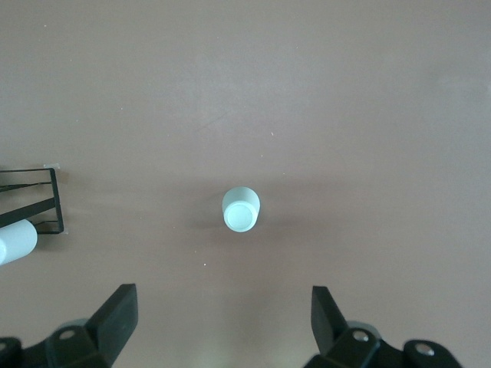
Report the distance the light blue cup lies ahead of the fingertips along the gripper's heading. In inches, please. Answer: 13.3
